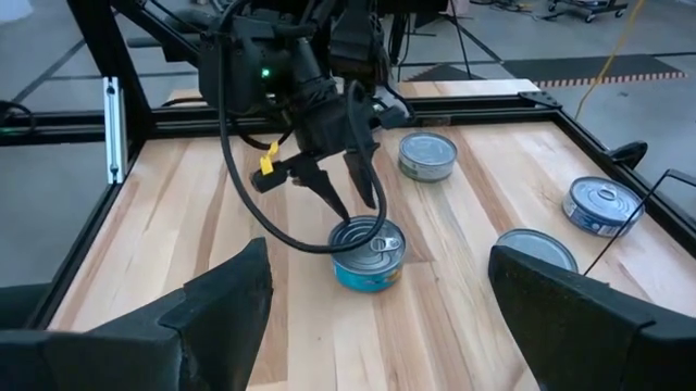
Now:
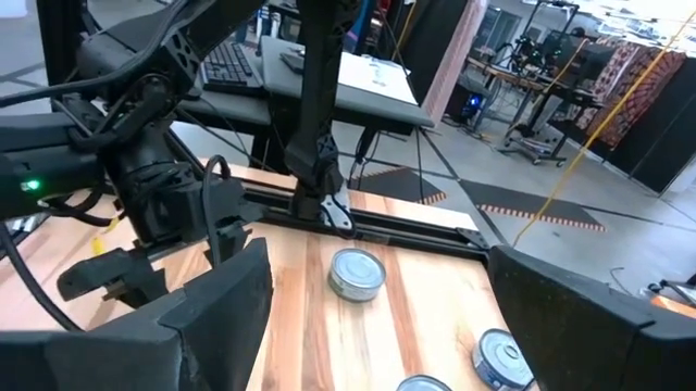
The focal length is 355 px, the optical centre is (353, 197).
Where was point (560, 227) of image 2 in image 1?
[628, 85]
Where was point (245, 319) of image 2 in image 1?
on the gripper
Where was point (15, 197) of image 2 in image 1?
moved
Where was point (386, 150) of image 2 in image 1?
[417, 51]
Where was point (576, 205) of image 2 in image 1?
[646, 56]
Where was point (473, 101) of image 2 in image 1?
out of view
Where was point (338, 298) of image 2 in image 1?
[414, 181]
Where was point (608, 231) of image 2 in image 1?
[689, 76]
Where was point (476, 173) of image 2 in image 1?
[520, 50]
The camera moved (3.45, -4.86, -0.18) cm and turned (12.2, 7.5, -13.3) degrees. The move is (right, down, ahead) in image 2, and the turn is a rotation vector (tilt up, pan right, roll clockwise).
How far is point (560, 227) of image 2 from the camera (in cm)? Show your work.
In image 1: (628, 85)
Lens distortion: small
With the camera's turn undone = (628, 85) rotated by (-12.2, -7.5, 13.3) degrees = (563, 223)
Shift in y = 223 - 227 = -4 px, too small to triangulate
Depth by eye ~ 317.1 cm
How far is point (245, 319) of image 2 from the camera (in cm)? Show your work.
In image 1: it moves with the camera, so can't triangulate
Depth by eye ~ 8.7 cm
